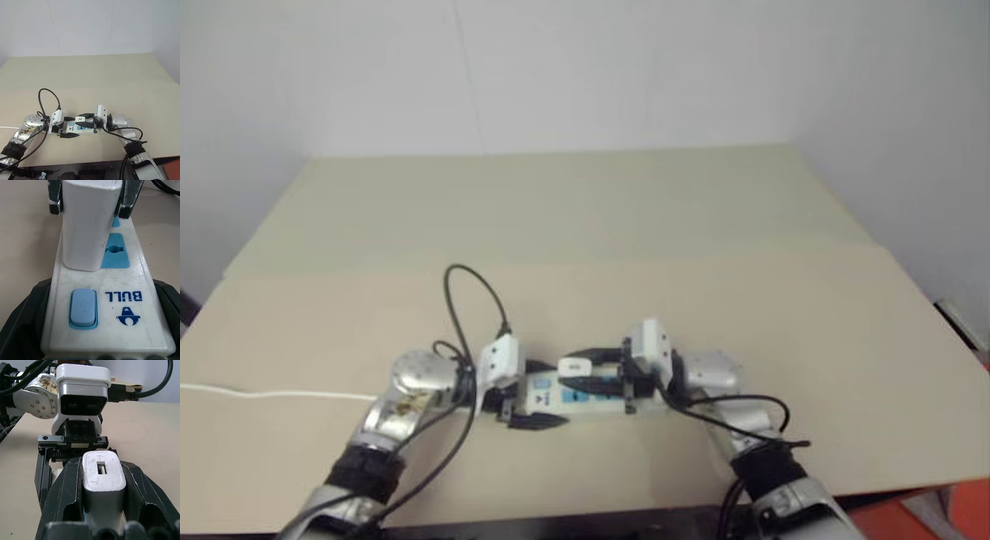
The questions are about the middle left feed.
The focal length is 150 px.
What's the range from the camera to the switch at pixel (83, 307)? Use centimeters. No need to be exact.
Close to 7 cm.
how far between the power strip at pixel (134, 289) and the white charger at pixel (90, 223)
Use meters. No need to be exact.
Around 0.04 m.
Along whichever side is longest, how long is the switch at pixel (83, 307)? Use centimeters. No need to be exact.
Around 2 cm long.
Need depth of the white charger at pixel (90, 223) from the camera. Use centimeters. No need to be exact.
Roughly 6 cm from the viewpoint.
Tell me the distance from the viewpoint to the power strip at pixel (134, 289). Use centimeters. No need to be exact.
Depth: 8 cm.
